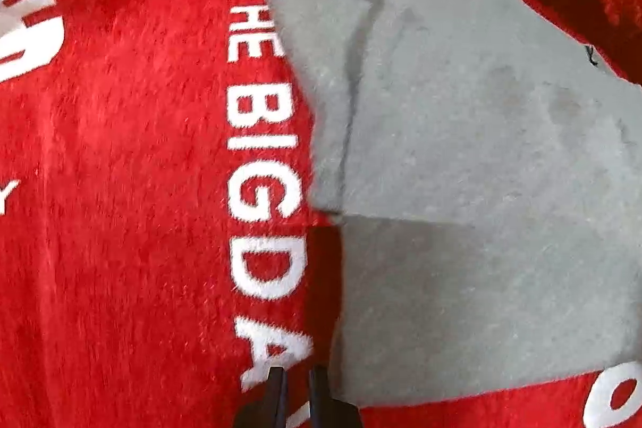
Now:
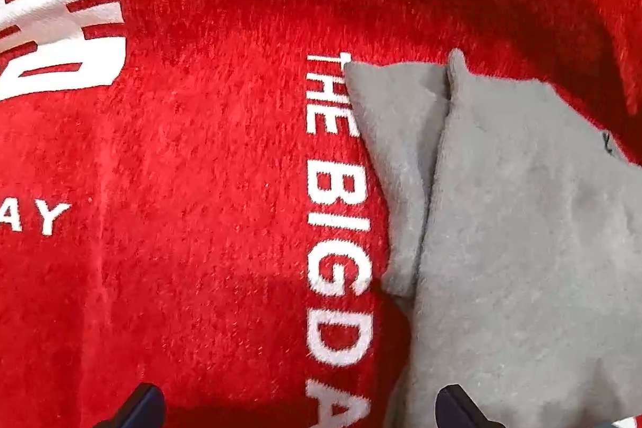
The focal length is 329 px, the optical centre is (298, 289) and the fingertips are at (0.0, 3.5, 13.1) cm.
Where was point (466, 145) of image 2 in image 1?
[400, 44]
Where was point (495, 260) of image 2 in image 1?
[446, 164]
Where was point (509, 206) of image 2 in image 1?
[461, 107]
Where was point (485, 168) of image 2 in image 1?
[426, 67]
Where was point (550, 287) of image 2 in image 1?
[525, 195]
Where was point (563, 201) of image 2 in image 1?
[535, 103]
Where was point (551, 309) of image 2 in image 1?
[529, 220]
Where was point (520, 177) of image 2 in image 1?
[474, 77]
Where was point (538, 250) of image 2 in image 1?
[505, 154]
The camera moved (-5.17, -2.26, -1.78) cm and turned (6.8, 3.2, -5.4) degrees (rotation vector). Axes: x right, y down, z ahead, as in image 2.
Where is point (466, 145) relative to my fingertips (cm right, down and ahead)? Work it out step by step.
Match in image 1: (400, 44)
Lens distortion: large, but it mostly cancels out here
Without the rotation = (400, 44) rotated by (-6.8, -3.2, 5.4) degrees = (392, 112)
Disparity in x = 392 - 466 = -74 px
Pixels from centre = 392 - 298 = 94 px
Depth = (focal length * move right - pixels from centre * move ahead) / disparity = (329 * (-5.17) - 94 * (-1.78)) / (-74) = (-1700.93 - (-167.32)) / (-74) = -1533.61 / (-74) = 20.7 cm
Right of the camera ≈ 12.7 cm
Down from the camera ≈ -10.8 cm
Offset = (right, down, depth) - fingertips = (12.7, -10.8, 20.7) - (0.0, 3.5, 13.1) = (12.7, -14.3, 7.6) cm
Between the fingers? no
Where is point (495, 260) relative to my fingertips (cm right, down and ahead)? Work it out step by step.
Match in image 1: (446, 164)
Lens distortion: too large to triangulate
Depth by eye ≈ 18.6 cm
Right of the camera ≈ 12.8 cm
Down from the camera ≈ -1.9 cm
Offset = (right, down, depth) - fingertips = (12.8, -1.9, 18.6) - (0.0, 3.5, 13.1) = (12.8, -5.4, 5.5) cm
Between the fingers? no
